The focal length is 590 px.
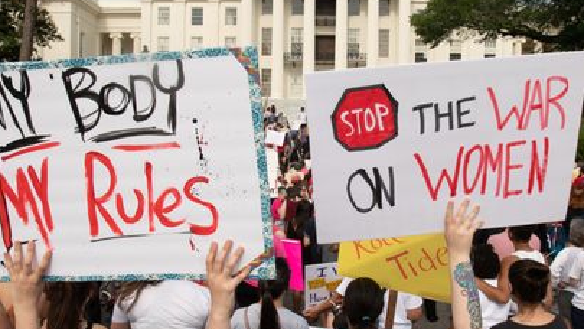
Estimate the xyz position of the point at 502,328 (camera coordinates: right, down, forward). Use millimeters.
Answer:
(974, 753, 2730)

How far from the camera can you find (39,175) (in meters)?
2.25

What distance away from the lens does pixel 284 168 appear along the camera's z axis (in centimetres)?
1777

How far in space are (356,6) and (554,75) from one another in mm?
50268

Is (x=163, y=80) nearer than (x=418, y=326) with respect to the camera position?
Yes

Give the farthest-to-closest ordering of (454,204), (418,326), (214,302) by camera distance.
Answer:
(418,326), (454,204), (214,302)

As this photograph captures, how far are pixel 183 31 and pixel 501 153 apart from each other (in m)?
52.8

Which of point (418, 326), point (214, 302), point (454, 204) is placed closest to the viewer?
point (214, 302)

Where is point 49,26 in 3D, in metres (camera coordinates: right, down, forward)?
(-12.94, -7.40, 31.87)

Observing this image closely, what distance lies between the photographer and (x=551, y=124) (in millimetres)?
2448

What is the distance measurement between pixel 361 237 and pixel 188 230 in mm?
729

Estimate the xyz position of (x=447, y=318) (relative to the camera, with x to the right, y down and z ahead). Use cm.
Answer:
(181, 177, 685)

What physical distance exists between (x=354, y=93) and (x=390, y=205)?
1.59 ft

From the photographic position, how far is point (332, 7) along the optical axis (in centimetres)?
5159

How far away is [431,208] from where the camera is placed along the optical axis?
2412 millimetres

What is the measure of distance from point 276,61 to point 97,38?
2410 cm

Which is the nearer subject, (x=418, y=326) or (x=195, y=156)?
(x=195, y=156)

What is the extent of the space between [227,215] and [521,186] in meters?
1.25

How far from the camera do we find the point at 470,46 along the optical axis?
48928 millimetres

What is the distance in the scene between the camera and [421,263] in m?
2.94

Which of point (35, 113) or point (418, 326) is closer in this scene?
point (35, 113)

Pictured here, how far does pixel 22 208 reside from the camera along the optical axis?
88.8 inches

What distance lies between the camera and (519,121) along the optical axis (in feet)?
8.03
